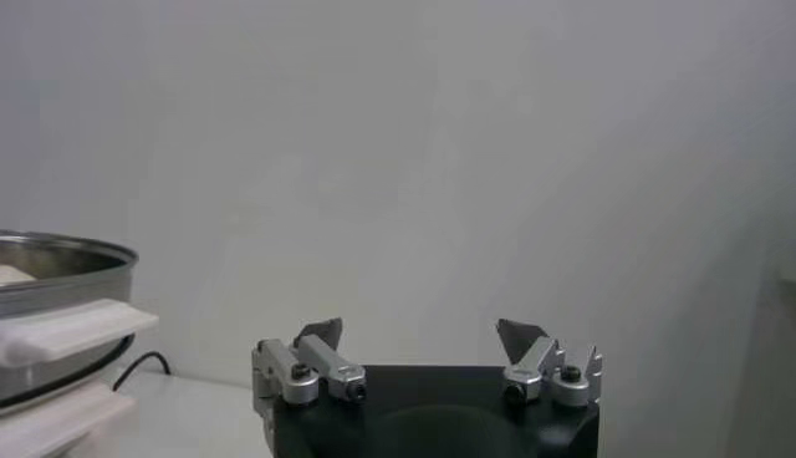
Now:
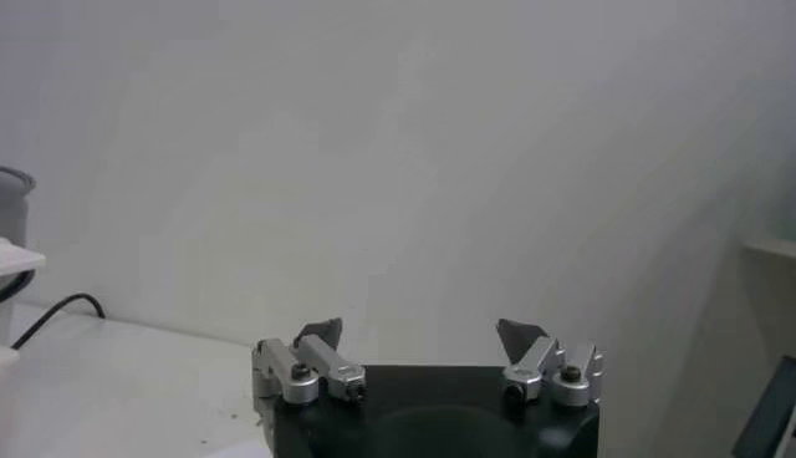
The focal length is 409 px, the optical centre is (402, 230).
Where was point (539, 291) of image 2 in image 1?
[577, 333]
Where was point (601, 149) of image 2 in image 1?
[624, 195]
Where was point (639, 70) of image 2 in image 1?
[652, 121]
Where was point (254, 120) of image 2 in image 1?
[304, 188]
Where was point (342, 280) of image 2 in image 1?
[388, 330]
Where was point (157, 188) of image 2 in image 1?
[219, 253]
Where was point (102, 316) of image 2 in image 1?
[168, 373]
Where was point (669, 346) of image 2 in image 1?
[718, 384]
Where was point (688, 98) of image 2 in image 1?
[702, 144]
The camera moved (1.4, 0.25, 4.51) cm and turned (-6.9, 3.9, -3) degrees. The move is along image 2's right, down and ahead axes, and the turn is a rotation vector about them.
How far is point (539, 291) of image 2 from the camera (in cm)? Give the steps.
In image 1: (577, 333)
Lens distortion: small
With the camera's turn undone = (577, 333) rotated by (6.9, -3.9, 3) degrees = (537, 288)
Disparity in y = 288 - 291 = -3 px, too small to triangulate
Estimated depth ≈ 54.1 cm
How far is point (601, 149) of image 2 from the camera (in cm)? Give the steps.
In image 1: (624, 195)
Lens distortion: small
With the camera's turn undone = (624, 195) rotated by (6.9, -3.9, 3) degrees = (595, 158)
Disparity in y = 158 - 149 = 9 px, too small to triangulate
Estimated depth ≈ 50.5 cm
